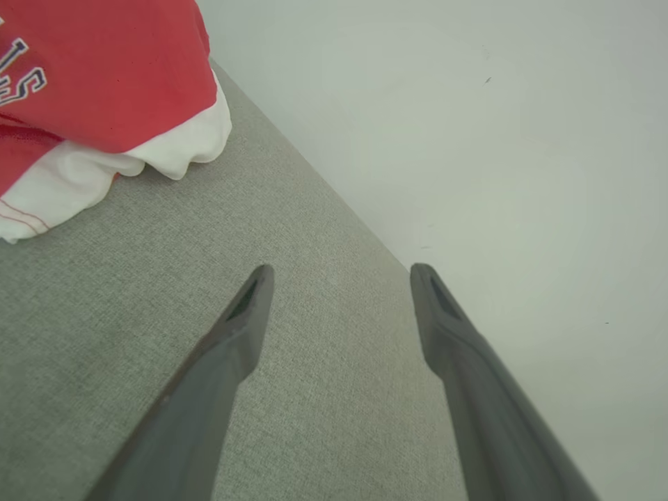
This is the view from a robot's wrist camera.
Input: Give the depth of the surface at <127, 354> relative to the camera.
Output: Looks like 157 mm.
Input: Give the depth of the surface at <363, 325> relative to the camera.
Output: Looks like 306 mm.
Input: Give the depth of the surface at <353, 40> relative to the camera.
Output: Looks like 512 mm.
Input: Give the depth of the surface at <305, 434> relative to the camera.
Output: Looks like 200 mm.
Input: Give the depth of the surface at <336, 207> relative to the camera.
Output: Looks like 428 mm.
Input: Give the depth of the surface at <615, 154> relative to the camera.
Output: Looks like 532 mm.
